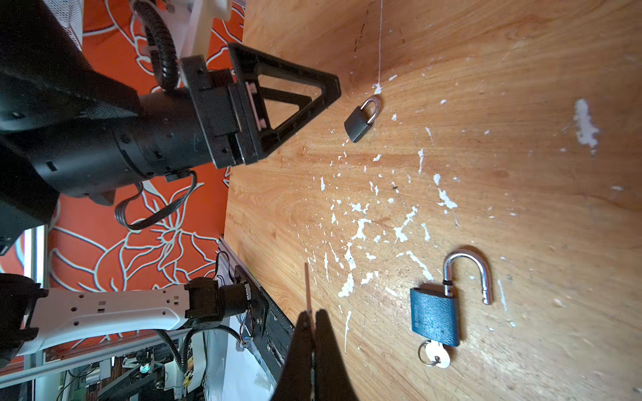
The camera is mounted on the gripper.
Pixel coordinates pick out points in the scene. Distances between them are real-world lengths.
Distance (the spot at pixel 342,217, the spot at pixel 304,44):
30.3 cm
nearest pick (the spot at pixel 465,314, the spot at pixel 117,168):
the spot at pixel 117,168
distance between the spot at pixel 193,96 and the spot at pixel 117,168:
7.3 cm
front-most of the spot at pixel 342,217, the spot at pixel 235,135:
the spot at pixel 235,135
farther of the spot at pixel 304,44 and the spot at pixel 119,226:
the spot at pixel 119,226
